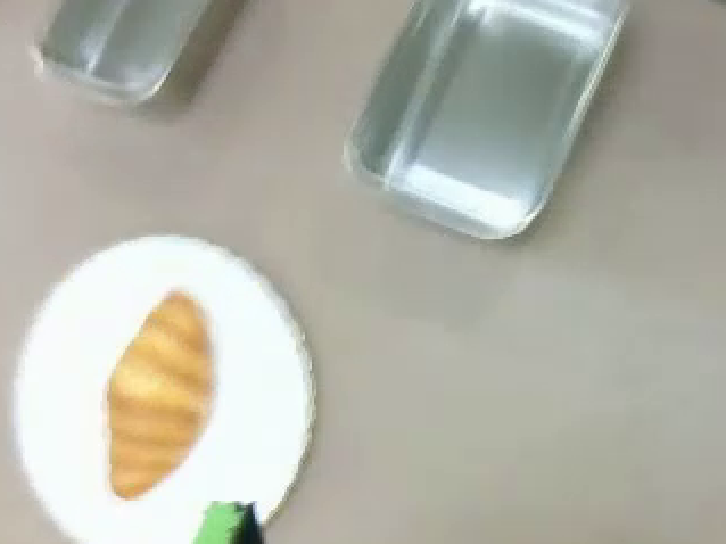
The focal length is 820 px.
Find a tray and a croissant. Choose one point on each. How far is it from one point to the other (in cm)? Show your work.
Tray: pixel (483, 92), depth ~ 53.2 cm
Croissant: pixel (158, 392), depth ~ 48.7 cm
Offset in the image plane ~ 28.4 cm
Depth offset = 53.2 - 48.7 = 4.5 cm
Straight-line distance = sqrt(offset in the image plane**2 + depth offset**2) = sqrt(28.4**2 + 4.5**2) = 28.8 cm
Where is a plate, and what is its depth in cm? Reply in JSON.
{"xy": [244, 456], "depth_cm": 50.7}
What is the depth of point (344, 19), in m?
0.549
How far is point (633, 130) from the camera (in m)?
0.517
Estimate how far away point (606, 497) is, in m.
0.493
